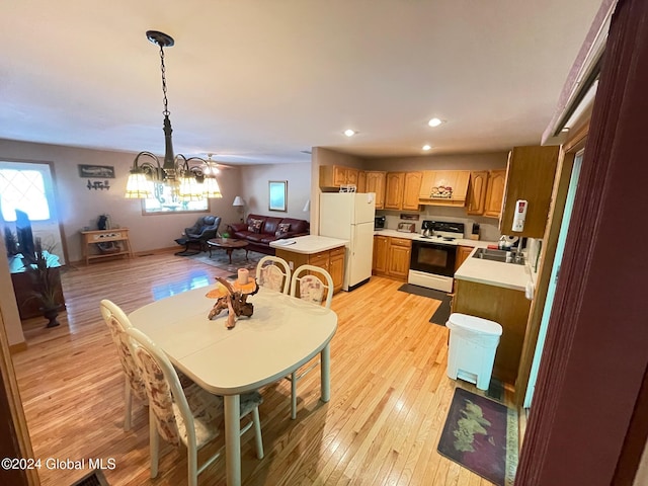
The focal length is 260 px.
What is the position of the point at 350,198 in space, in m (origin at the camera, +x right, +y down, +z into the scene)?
(0.43, -0.70, 4.12)

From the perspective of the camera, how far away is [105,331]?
3.06 m

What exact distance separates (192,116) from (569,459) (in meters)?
3.46

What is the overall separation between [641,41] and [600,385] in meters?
0.68

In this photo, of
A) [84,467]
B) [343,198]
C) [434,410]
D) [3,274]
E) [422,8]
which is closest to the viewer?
[422,8]

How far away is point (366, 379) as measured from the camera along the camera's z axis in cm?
237

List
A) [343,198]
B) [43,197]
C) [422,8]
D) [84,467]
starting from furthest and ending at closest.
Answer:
[43,197], [343,198], [84,467], [422,8]

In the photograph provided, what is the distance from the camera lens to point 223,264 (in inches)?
230

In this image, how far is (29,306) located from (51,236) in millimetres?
2668

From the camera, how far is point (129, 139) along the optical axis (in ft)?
13.8

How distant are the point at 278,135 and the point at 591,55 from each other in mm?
3182

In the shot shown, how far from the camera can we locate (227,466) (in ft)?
4.39

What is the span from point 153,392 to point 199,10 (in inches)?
68.7

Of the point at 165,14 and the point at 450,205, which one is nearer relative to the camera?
the point at 165,14

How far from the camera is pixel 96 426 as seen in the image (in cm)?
186

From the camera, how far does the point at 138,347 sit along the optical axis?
1236 mm

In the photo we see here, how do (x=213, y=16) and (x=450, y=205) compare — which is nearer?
(x=213, y=16)

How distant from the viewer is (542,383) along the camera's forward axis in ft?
2.31

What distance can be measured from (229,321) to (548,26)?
7.47 feet

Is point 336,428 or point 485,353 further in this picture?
point 485,353

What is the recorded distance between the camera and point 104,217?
18.8 ft

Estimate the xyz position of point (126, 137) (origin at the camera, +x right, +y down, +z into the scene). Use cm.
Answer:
(-308, -164, 401)

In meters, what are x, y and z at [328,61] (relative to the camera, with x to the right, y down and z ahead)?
(0.03, -1.05, 1.50)
